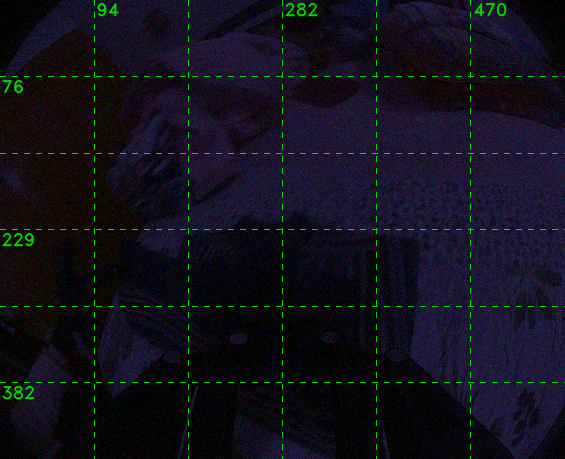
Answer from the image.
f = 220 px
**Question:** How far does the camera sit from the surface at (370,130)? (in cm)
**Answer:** 43.0 cm

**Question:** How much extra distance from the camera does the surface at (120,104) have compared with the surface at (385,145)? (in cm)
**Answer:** 73.6 cm

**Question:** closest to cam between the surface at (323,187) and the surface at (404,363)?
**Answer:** The surface at (404,363)

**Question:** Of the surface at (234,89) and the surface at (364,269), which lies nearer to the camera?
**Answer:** The surface at (364,269)

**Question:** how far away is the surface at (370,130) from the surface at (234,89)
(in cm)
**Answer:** 37.2 cm

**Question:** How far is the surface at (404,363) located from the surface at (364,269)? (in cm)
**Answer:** 21.6 cm

